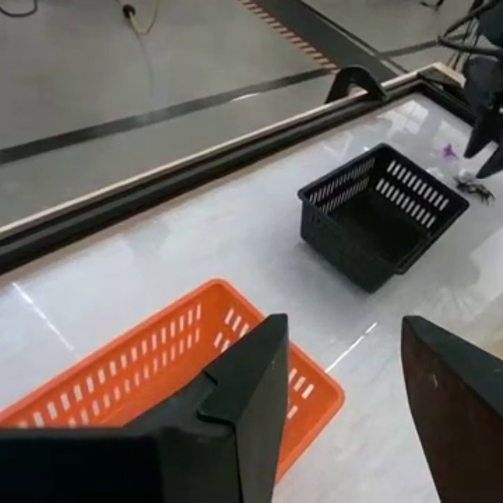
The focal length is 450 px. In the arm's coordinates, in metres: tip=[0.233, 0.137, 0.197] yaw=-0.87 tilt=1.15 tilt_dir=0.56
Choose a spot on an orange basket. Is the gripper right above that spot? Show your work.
Orange basket: pixel (154, 384)
Spot straight below the gripper: below the picture
Gap right in the picture ≈ -0.053 m
Gap up in the picture ≈ 0.081 m
Picture right, in the arm's axes = (cos(yaw), sin(yaw)) = (cos(-0.87), sin(-0.87)) = (0.645, -0.764)
Picture up, in the arm's axes = (-sin(yaw), cos(yaw)) = (0.764, 0.645)
Move = gap right × picture right + gap up × picture up = -0.053 × (0.645, -0.764) + 0.081 × (0.764, 0.645) = (0.028, 0.093) m
Target = tip + move = (0.233, 0.137) + (0.028, 0.093) = (0.261, 0.230) m
Length of the move = √(0.028² + 0.093²) = 0.097 m
Lined up (within 0.02 m)? 0.097 ≥ 0.02, so no
